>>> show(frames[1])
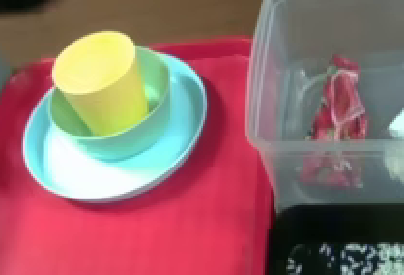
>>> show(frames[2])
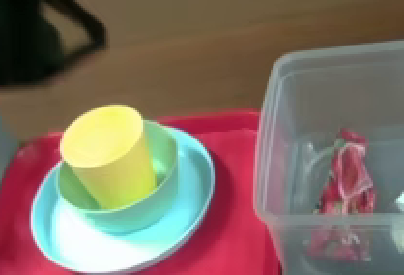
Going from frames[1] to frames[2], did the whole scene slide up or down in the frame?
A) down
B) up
A
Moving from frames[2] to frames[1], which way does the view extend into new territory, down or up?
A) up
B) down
B
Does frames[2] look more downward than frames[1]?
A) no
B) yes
A
